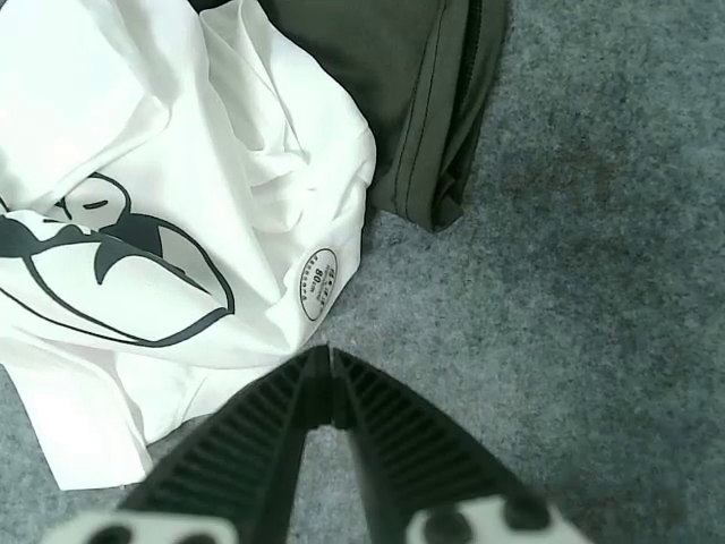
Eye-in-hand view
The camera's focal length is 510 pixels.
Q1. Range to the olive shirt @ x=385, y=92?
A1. Depth: 0.254m.

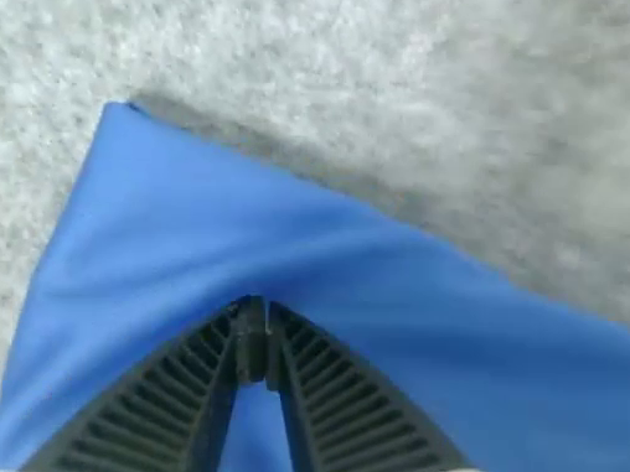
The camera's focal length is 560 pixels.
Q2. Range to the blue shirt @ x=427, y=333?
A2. Depth: 0.137m.

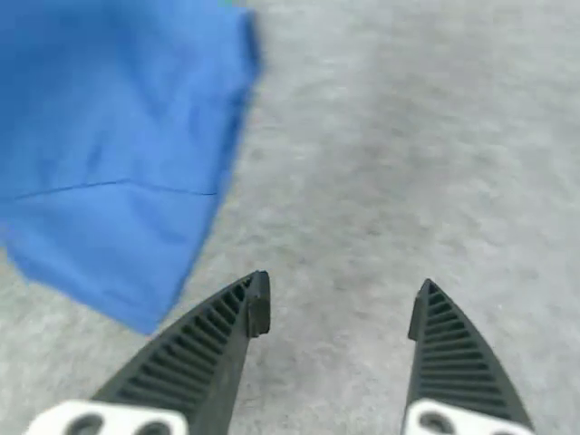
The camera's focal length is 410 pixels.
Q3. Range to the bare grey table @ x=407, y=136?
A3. Depth: 0.311m.

